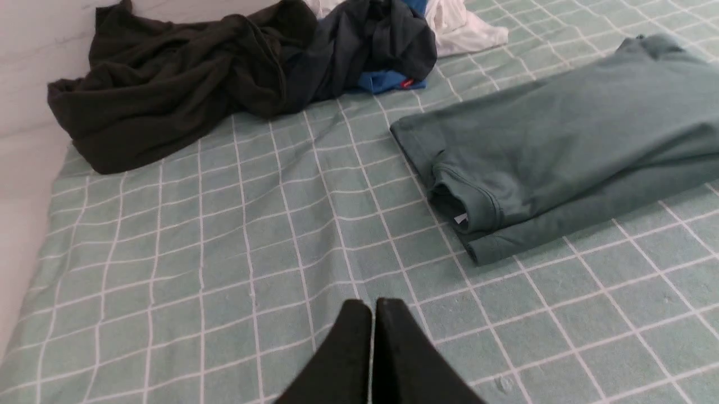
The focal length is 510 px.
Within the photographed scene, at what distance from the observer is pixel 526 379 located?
36.2 centimetres

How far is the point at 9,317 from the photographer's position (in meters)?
0.52

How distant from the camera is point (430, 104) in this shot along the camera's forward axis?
0.63m

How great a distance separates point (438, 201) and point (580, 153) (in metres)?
0.14

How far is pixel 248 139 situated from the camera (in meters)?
0.65

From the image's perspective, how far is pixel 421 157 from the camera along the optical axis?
21.54 inches

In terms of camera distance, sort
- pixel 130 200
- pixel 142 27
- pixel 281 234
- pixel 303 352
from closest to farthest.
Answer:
pixel 303 352 → pixel 281 234 → pixel 130 200 → pixel 142 27

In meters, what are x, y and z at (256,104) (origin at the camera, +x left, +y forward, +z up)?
(0.135, 0.648, 0.133)

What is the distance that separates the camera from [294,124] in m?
0.65

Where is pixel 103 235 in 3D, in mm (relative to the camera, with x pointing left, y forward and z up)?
(283, 558, -30)

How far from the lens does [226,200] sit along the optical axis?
56.8 centimetres

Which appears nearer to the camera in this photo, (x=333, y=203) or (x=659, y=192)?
(x=659, y=192)

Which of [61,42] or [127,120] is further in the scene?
[61,42]

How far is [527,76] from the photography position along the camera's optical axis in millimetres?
632

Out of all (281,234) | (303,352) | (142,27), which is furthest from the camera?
(142,27)

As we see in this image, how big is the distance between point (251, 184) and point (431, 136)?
21.1cm

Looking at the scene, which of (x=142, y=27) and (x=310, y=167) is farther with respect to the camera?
(x=142, y=27)

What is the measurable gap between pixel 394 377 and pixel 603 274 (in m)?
0.38

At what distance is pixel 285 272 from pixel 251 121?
0.910 ft

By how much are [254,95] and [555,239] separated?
39.9cm

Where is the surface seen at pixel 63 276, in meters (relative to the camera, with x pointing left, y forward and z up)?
(0.302, 0.517, -0.069)

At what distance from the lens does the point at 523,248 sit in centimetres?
43.3

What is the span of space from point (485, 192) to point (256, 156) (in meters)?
0.30
